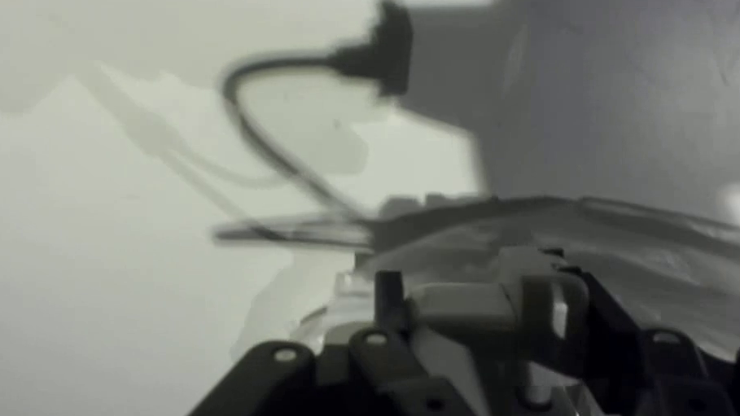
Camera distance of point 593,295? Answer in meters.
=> 0.150
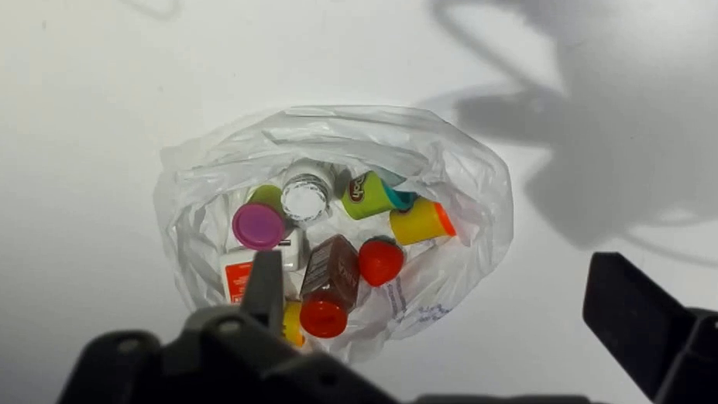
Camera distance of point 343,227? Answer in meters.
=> 0.590
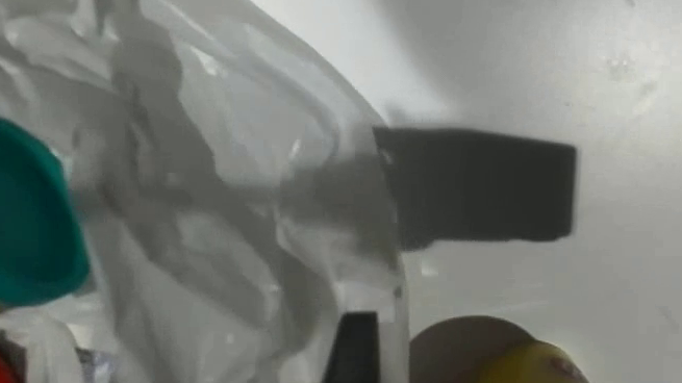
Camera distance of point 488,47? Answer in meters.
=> 0.216
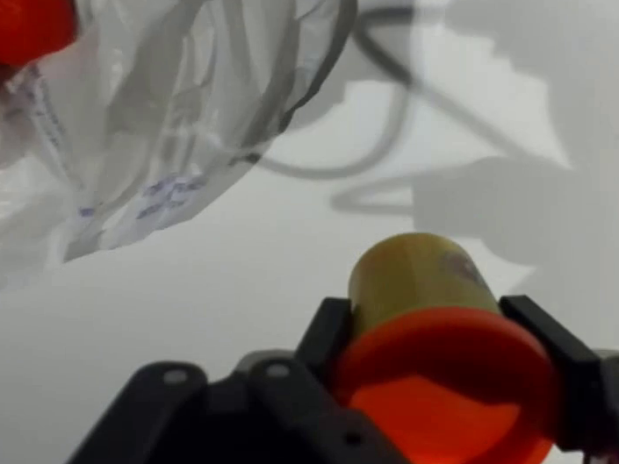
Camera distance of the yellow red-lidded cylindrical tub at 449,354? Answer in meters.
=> 0.129
